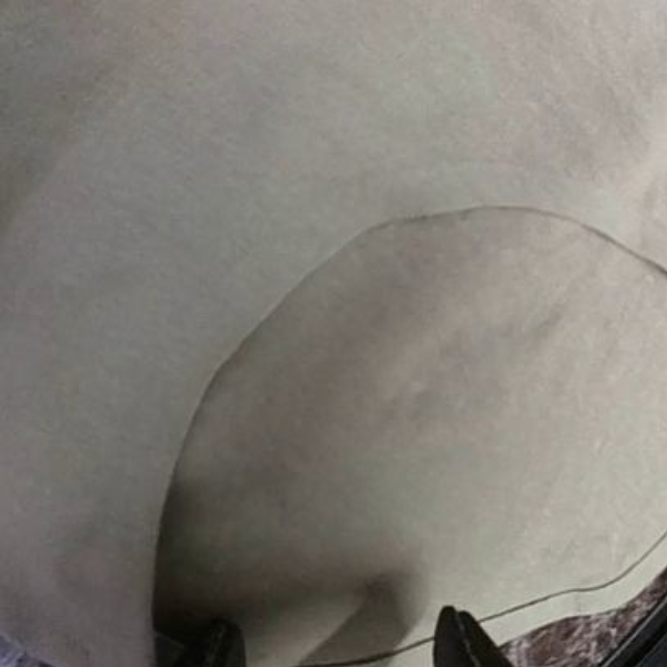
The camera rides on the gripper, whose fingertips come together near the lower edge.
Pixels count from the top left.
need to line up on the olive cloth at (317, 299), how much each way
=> Aligning the claw with the olive cloth in the tool frame takes 0 centimeters to the left and 6 centimeters up.
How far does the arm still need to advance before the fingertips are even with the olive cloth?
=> The gripper's remaining advance to be level with the olive cloth is 2 centimeters.
